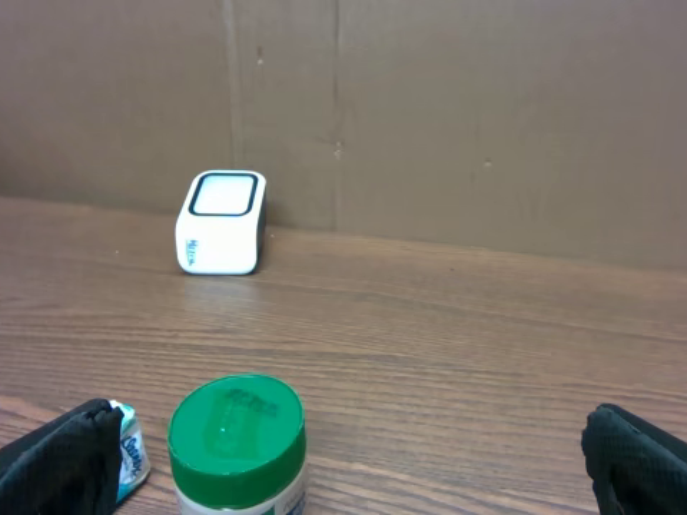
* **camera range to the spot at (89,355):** 16.0in.
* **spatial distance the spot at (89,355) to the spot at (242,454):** 10.4in.
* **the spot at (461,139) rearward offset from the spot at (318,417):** 8.8in.
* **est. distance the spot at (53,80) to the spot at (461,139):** 22.7in.
